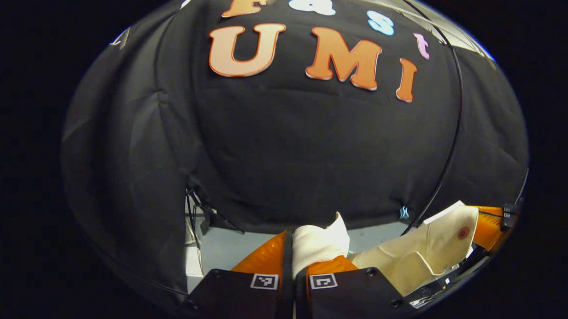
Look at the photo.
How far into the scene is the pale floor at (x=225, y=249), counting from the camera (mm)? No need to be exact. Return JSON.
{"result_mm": 792}
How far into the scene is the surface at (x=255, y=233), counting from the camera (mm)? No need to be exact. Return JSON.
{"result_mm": 964}
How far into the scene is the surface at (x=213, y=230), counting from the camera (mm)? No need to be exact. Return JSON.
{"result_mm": 917}
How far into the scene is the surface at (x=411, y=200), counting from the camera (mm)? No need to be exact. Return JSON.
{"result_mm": 840}
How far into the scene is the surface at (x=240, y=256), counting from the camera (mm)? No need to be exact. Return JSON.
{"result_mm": 758}
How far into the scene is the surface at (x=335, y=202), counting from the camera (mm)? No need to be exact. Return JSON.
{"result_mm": 910}
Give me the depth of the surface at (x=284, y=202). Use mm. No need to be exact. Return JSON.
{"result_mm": 898}
